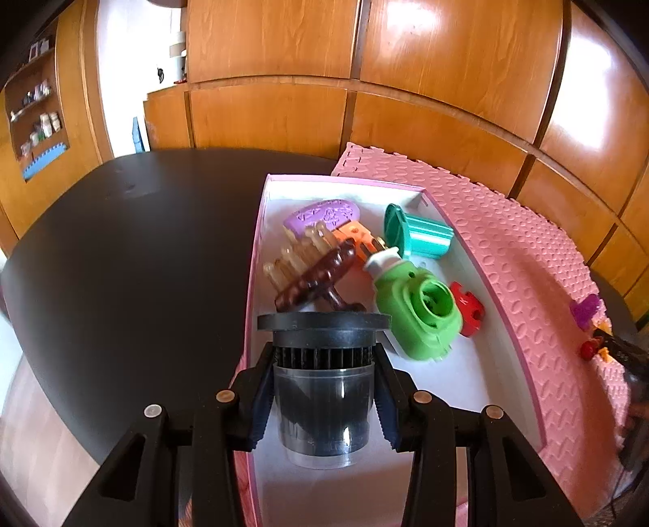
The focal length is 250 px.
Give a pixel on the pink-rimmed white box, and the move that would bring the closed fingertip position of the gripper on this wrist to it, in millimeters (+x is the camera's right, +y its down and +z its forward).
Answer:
(513, 337), offset (146, 6, 16)

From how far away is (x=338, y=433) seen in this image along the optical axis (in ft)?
0.283

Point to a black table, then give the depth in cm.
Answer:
[133,251], 24.0 cm

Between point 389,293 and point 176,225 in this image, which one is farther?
point 176,225

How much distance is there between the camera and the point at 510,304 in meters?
0.210

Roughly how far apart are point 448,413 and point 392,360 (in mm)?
92

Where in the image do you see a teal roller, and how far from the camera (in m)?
[422,237], 0.203 m

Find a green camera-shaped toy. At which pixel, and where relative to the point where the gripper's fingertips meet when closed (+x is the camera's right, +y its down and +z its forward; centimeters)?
(422, 314), offset (5.8, -1.7, 0.5)

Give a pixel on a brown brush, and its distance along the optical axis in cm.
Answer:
[320, 276], 12.9 cm

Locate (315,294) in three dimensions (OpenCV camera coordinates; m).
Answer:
(-0.004, 0.006, 0.130)

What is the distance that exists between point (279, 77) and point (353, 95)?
150 millimetres

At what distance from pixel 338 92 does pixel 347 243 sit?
39.3cm

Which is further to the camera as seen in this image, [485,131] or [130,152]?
[130,152]

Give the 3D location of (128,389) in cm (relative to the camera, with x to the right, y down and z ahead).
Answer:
(-15.3, 8.4, 13.9)

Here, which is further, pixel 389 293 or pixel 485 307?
pixel 485 307

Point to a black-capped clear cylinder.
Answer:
(323,381)

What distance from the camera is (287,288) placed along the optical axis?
133 mm

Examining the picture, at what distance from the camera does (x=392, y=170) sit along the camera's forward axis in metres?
0.361

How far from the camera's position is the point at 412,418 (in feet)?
0.235

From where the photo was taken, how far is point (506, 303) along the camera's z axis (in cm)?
21.0

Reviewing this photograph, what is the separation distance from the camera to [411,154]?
418 mm

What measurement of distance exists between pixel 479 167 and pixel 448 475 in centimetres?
52.4

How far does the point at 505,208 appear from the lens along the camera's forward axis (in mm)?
359
